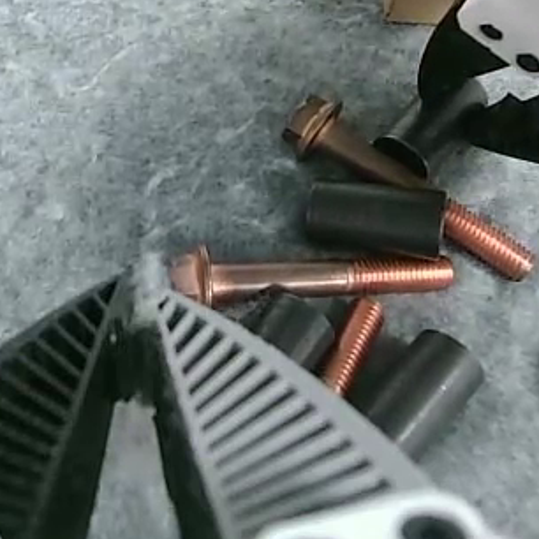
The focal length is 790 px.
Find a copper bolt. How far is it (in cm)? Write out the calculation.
Pixel: (214, 284)
Edge pixels: (171, 273), (442, 289)
Span in pixels = sqrt((442 - 171)^2 + (289 - 273)^2) = 271 px
Real span ≈ 7.0 cm
Depth = focal length * real span / span in pixels = 790 * 7.0 / 271 = 20.4 cm
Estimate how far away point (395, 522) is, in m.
0.074
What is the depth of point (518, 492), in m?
0.181
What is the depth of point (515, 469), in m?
0.184
